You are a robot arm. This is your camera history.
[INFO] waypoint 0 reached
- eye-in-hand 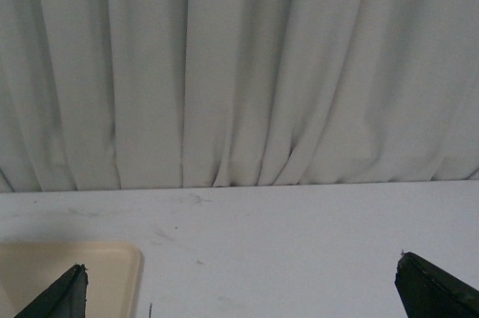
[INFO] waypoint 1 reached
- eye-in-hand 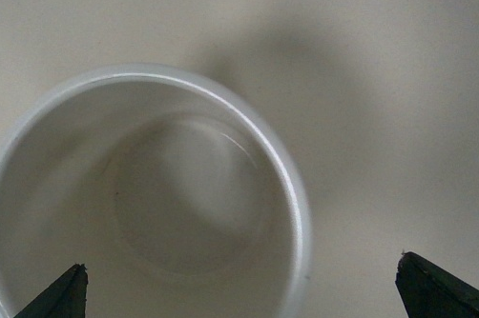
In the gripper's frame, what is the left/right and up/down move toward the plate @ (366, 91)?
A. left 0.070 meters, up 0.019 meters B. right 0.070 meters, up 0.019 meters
B
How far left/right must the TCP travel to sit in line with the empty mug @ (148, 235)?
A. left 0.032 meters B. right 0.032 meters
A
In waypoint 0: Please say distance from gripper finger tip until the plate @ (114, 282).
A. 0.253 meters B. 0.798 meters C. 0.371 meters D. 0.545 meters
C
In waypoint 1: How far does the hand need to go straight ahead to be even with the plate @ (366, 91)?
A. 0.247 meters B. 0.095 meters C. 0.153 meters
B
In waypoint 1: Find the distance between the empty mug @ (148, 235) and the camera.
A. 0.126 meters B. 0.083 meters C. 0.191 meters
C
